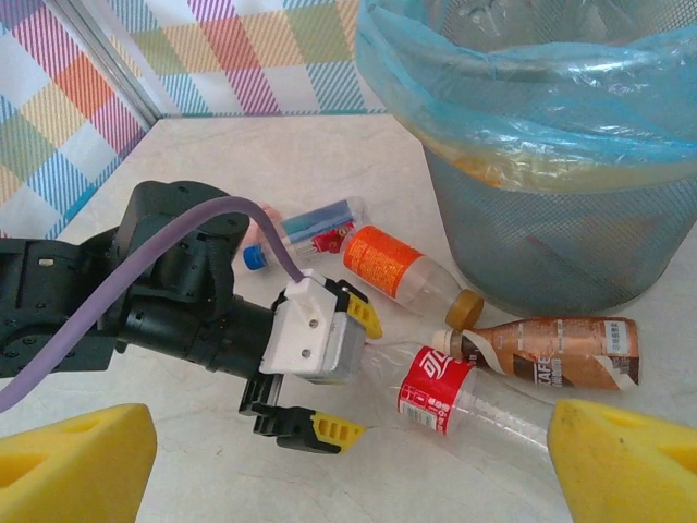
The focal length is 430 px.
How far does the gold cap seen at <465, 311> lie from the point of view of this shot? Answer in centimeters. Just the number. 40.0
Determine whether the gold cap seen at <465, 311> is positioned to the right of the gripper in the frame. Yes
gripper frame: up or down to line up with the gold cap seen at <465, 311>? down
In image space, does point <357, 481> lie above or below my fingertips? Below
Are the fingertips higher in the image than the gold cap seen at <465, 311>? No
